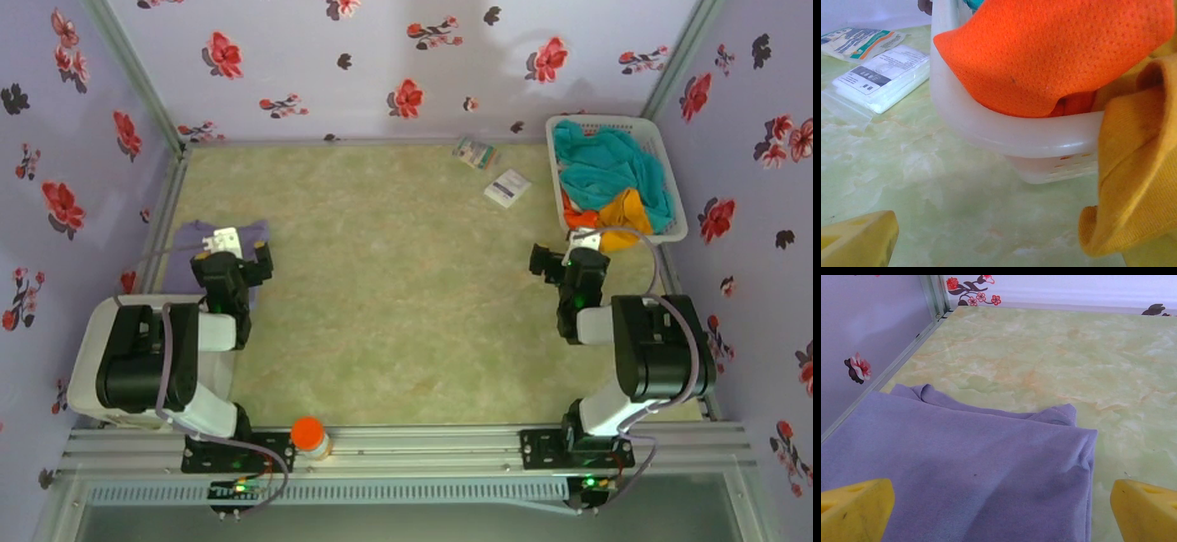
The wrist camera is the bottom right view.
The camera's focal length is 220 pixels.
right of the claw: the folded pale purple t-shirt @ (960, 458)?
No.
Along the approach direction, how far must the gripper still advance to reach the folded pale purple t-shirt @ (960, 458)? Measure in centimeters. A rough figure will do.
5
